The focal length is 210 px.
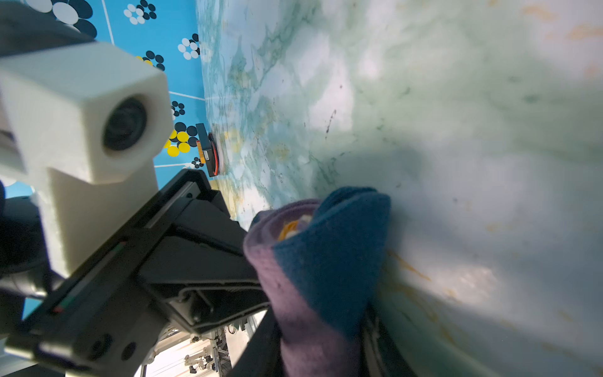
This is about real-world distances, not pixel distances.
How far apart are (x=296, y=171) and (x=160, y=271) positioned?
8.5 cm

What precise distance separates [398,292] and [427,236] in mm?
26

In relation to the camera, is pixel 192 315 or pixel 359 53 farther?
pixel 192 315

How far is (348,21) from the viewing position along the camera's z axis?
8.5cm

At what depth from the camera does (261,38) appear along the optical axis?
0.166 metres

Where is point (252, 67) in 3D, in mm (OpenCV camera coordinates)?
(-59, -99, 190)

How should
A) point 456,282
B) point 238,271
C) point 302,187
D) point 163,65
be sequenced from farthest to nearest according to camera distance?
point 163,65 → point 302,187 → point 238,271 → point 456,282

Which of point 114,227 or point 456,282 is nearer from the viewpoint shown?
point 456,282

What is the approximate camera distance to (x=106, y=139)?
65 mm

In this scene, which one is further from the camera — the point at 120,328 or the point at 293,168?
the point at 293,168

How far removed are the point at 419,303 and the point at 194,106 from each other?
2.288 feet

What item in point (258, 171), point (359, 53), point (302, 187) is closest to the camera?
point (359, 53)

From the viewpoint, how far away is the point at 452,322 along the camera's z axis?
0.063 meters

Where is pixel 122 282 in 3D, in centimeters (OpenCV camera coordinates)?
(-8.1, 3.8, 8.7)

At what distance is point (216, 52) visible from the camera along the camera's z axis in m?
0.331

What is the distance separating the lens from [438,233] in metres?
0.063

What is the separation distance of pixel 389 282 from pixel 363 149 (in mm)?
50

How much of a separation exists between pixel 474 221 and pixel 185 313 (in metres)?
0.138

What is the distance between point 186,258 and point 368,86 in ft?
0.354

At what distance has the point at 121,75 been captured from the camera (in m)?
0.063

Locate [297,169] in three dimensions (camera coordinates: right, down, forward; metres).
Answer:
(-0.013, -0.009, 0.138)

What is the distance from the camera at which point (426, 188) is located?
6.5cm

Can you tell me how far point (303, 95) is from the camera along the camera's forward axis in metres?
0.121
